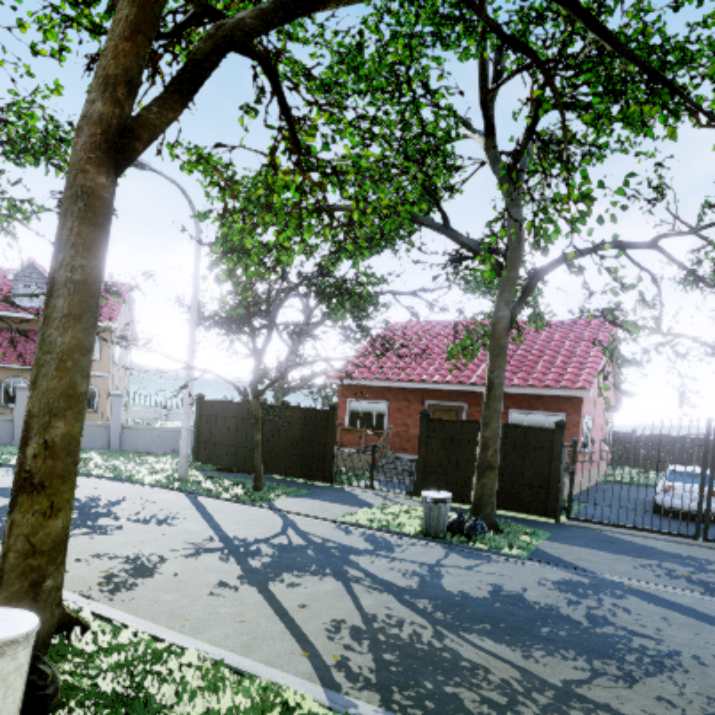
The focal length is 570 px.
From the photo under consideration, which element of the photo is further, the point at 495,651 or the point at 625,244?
the point at 625,244

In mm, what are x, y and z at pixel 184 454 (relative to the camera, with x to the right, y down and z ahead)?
(-5173, 3004, 16660)

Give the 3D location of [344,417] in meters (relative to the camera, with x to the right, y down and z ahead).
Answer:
(-0.58, 2.77, 24.52)

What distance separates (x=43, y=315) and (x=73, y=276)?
490mm

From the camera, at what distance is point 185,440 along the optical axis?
1671 centimetres

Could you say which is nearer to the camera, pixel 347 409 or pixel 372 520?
pixel 372 520

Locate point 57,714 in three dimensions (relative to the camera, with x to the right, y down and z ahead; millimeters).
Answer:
(-2318, 2766, 4022)

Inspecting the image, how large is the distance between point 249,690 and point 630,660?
14.4ft

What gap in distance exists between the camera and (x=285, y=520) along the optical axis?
12682mm

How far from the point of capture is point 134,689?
4559 millimetres

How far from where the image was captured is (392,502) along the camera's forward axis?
15.7 m

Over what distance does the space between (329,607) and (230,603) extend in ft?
4.30

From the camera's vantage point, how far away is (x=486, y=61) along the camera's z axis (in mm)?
14792

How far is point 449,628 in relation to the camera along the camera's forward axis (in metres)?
6.76

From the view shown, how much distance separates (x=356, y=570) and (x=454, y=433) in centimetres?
775

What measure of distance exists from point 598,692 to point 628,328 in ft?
13.2

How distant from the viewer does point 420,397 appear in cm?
2287

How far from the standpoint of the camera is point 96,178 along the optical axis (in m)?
5.58

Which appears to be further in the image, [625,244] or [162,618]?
[625,244]

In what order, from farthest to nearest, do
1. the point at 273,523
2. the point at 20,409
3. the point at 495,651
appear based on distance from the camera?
the point at 20,409, the point at 273,523, the point at 495,651

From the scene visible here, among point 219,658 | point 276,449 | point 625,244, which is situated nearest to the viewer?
point 219,658

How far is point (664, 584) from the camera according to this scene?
9.70 meters

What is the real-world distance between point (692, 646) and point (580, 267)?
4.95 meters
